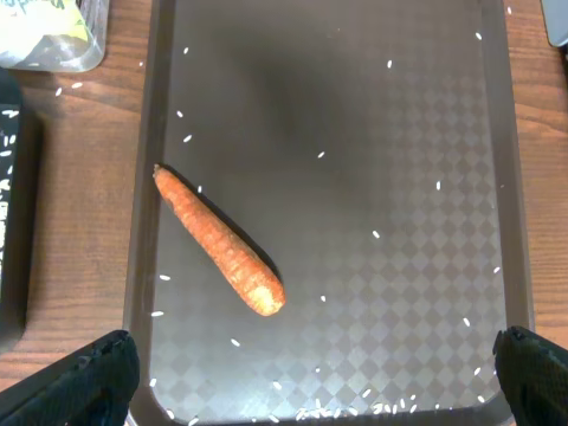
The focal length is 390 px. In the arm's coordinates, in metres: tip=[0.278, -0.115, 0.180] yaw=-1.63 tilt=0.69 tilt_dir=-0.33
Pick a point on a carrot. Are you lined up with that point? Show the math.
Carrot: pixel (249, 276)
Where the gripper would land if it went straight down: (258, 313)
Offset right in the image: about -0.007 m
Offset up in the image: about 0.024 m
Image right, in the arm's axes = (cos(yaw), sin(yaw)) = (cos(-1.63), sin(-1.63)) = (-0.059, -0.998)
Image up, in the arm's axes = (-sin(yaw), cos(yaw)) = (0.998, -0.059)
Move = offset right * image right + offset up * image up = -0.007 * (-0.059, -0.998) + 0.024 * (0.998, -0.059) = (0.024, 0.006) m
New position = tip + move = (0.278, -0.115) + (0.024, 0.006) = (0.302, -0.109) m
Distance to move = sqrt(0.024^2 + 0.006^2) = 0.025 m
Lined up (within 0.02 m)? 0.025 >= 0.02, so no
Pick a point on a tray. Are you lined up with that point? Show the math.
Tray: pixel (328, 114)
Where the gripper would land if it went straight down: (258, 313)
Offset right in the image: about 0.052 m
Offset up in the image: about 0.154 m
Image right, in the arm's axes = (cos(yaw), sin(yaw)) = (cos(-1.63), sin(-1.63)) = (-0.059, -0.998)
Image up, in the arm's axes = (-sin(yaw), cos(yaw)) = (0.998, -0.059)
Move = offset right * image right + offset up * image up = 0.052 * (-0.059, -0.998) + 0.154 * (0.998, -0.059) = (0.151, -0.061) m
New position = tip + move = (0.278, -0.115) + (0.151, -0.061) = (0.429, -0.176) m
Distance to move = sqrt(0.151^2 + (-0.061)^2) = 0.163 m
Lined up (within 0.02 m)? 0.163 >= 0.02, so no
